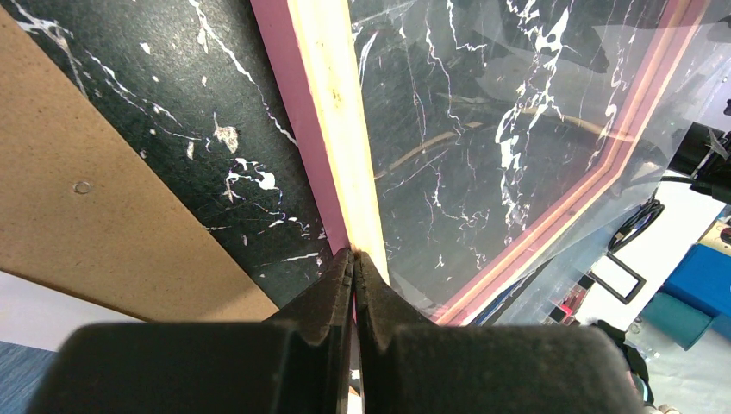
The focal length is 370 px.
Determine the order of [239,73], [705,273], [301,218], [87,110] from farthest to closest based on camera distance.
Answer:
1. [705,273]
2. [301,218]
3. [239,73]
4. [87,110]

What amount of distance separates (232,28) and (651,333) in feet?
9.48

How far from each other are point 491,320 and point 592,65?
31.3cm

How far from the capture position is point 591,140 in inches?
13.14

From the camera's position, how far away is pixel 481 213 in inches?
10.14

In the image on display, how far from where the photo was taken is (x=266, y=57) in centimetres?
10.2

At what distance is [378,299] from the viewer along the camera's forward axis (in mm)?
93

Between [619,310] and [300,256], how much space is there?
2.44 m

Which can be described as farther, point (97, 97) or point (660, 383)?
point (660, 383)

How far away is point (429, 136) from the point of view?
170 mm

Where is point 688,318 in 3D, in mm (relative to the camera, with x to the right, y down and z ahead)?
(1872, 611, 2088)

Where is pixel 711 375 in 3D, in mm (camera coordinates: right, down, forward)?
(2004, 934, 2095)

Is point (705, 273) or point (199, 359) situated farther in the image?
point (705, 273)

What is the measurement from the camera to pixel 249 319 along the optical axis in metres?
0.15

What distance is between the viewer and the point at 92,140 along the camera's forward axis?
0.267 ft

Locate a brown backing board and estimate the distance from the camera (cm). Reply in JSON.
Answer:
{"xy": [87, 191], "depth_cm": 8.6}

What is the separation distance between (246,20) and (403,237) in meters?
0.14

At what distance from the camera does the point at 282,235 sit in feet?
0.47
